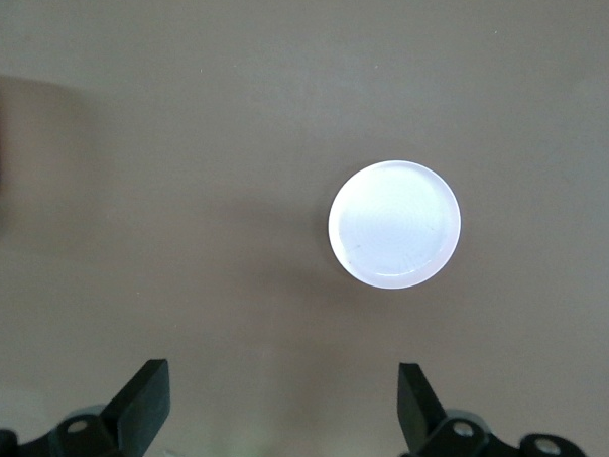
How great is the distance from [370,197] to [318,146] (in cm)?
10.3

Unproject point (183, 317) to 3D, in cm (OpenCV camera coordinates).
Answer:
(-19.3, 14.1, 62.2)

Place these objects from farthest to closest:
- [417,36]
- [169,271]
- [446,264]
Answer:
[169,271] → [446,264] → [417,36]

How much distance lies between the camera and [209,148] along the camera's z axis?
0.565m

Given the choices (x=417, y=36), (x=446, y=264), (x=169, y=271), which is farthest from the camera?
(x=169, y=271)

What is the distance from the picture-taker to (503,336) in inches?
23.02

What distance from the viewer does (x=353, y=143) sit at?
21.54 inches

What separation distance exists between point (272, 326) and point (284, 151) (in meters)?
0.269

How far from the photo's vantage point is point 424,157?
54.3cm

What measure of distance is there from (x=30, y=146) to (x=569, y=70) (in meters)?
0.769

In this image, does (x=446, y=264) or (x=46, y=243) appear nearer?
(x=446, y=264)

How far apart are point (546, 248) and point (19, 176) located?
31.23 inches

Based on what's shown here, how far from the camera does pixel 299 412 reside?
639mm

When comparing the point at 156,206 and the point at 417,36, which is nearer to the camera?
the point at 417,36

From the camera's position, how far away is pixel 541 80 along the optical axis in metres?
0.510

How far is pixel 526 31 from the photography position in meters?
0.500

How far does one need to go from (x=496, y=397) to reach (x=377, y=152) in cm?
43.0

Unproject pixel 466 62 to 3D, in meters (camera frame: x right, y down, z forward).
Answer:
(0.216, -0.222, 0.514)

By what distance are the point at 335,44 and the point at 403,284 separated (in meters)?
0.349

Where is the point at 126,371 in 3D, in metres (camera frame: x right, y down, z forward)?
(-0.296, 0.238, 0.651)

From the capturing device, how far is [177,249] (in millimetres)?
600

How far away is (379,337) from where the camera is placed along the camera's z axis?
0.602m

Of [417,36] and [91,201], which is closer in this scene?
[417,36]
